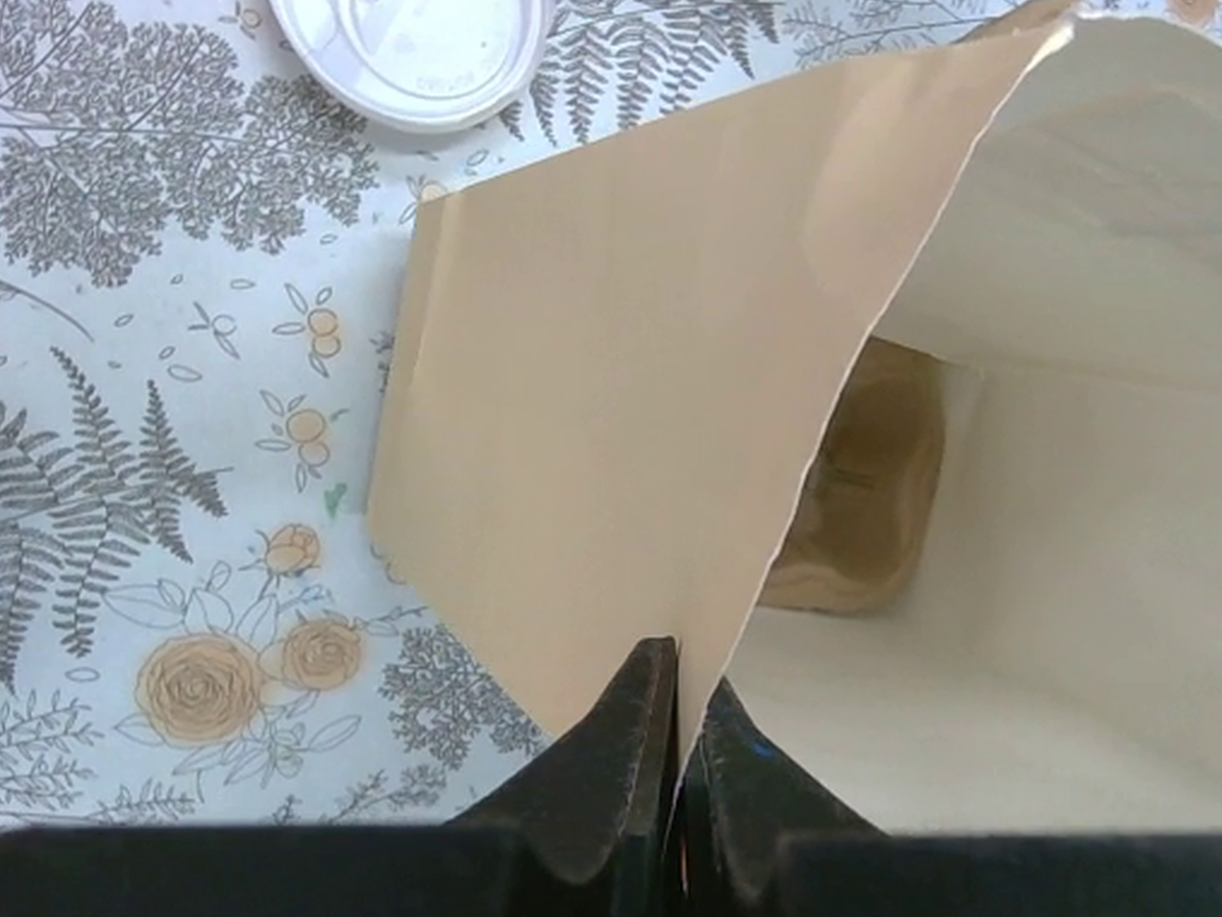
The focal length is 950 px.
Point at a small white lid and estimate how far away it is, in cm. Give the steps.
Position in the image: (429, 51)
Endpoints: (297, 50), (542, 50)
Span in the image = 542 - 297 = 245 px
Physical span: about 8.1 cm
Depth = focal length * physical span / span in the image = 950 * 8.1 / 245 = 31.4 cm
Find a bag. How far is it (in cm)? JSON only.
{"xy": [1182, 612], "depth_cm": 28.2}
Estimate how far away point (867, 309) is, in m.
0.11
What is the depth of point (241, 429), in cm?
32.2
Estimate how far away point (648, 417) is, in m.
0.15
